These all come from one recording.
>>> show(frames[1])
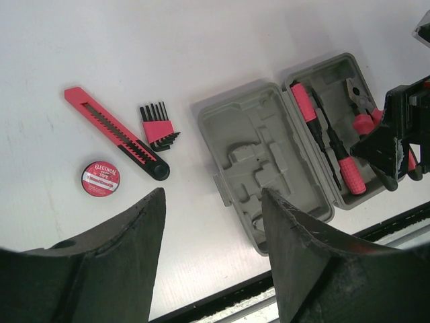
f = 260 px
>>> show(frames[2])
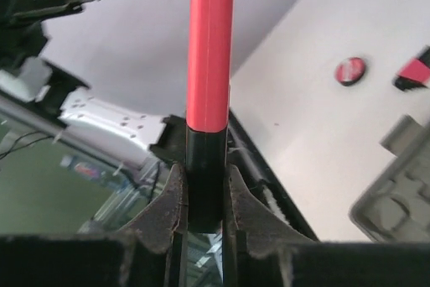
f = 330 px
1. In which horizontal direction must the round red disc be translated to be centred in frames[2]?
left
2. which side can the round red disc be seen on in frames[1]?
left
